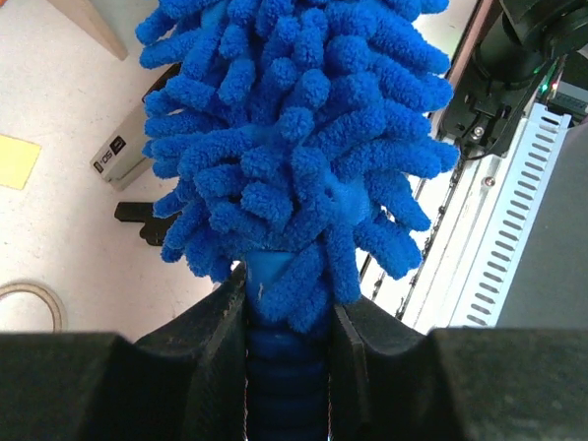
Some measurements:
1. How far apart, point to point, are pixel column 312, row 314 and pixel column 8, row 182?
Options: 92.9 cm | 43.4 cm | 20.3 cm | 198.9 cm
43.4 cm
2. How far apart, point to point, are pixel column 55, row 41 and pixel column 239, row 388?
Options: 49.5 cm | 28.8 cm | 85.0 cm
49.5 cm
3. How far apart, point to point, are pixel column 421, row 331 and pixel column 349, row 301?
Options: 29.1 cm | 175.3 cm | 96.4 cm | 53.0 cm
29.1 cm
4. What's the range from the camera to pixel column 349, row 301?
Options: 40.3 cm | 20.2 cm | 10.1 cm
10.1 cm
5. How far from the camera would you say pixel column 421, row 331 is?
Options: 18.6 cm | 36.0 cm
36.0 cm
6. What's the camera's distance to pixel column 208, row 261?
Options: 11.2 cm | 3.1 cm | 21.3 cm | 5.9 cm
11.2 cm
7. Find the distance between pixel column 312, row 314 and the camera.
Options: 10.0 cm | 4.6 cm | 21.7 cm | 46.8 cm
10.0 cm
